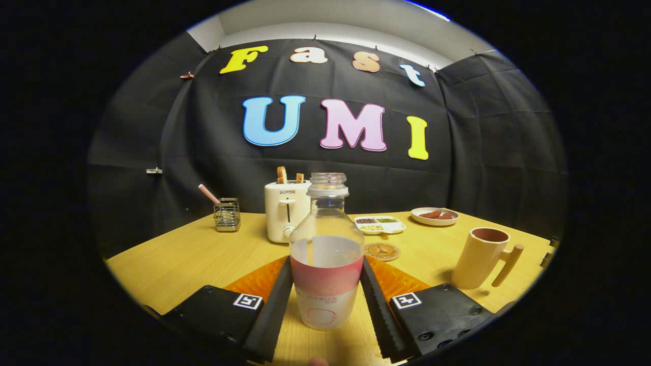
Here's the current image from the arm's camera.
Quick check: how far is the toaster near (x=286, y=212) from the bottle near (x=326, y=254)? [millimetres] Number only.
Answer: 285
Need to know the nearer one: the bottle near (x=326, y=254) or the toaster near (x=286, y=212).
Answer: bottle
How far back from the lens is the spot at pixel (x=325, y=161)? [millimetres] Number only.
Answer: 753
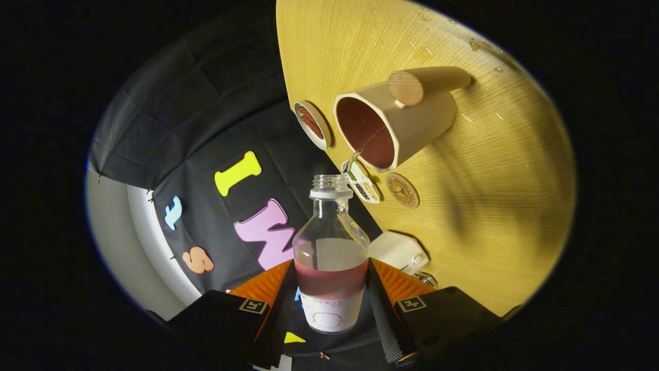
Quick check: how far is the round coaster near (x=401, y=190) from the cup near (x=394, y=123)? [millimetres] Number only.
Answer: 288
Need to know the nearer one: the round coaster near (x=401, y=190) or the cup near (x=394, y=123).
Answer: cup
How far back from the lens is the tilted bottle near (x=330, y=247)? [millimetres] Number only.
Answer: 110
